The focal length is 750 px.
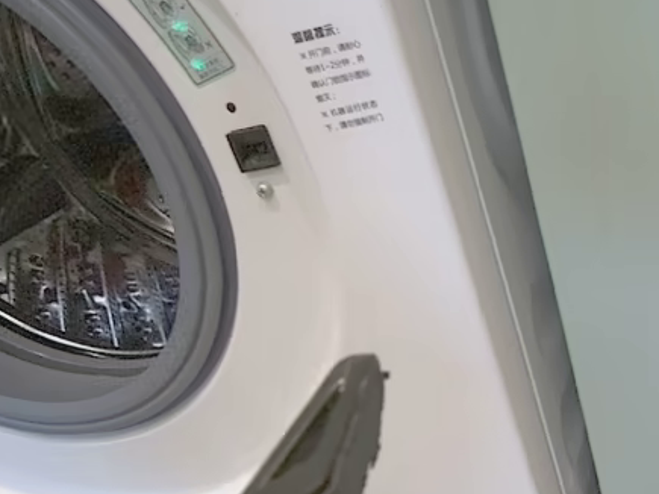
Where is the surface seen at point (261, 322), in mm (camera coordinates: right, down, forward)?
(-37, 45, 459)

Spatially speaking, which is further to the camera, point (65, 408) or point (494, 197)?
point (65, 408)

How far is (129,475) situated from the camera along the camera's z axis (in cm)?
56.9

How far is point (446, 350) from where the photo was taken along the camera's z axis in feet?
1.318

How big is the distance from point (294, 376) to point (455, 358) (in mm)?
112

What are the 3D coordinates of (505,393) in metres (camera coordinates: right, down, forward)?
(0.097, 0.083, 0.404)

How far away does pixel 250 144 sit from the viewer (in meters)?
0.397

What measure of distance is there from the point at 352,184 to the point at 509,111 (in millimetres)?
84

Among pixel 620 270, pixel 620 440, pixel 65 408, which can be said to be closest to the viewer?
pixel 620 270

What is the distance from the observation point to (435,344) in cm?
40.2

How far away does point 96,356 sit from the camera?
0.589 m

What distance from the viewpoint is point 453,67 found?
0.335m

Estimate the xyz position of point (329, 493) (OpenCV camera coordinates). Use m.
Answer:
(0.000, 0.026, 0.081)

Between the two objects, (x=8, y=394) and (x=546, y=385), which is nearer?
(x=546, y=385)

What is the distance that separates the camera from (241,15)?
34.4 cm

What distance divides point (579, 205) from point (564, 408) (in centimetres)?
14.1

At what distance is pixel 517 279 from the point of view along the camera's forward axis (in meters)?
0.380

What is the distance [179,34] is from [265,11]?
0.059 m

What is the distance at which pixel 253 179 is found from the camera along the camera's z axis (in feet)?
1.339

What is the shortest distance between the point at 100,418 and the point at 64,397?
0.100 feet

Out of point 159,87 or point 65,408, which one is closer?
point 159,87

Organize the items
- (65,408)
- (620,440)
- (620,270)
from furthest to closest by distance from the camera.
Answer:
(65,408) > (620,440) > (620,270)

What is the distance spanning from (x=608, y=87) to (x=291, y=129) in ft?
0.516
